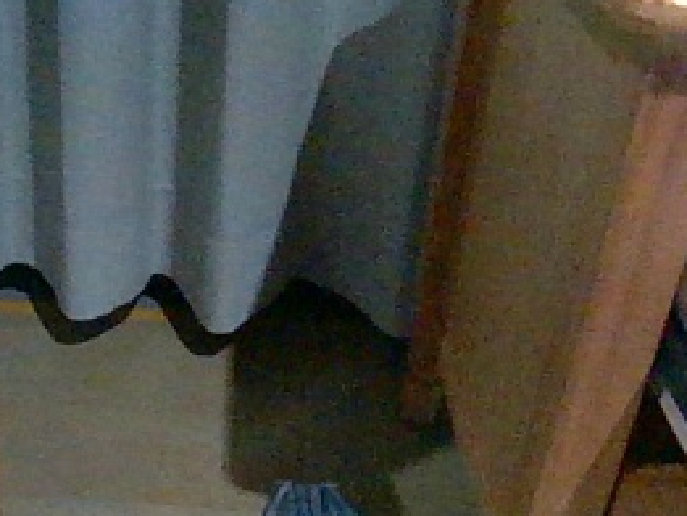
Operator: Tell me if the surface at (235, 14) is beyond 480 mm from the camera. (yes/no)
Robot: yes
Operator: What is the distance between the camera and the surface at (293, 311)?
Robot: about 1074 mm
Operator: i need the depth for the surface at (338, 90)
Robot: about 914 mm
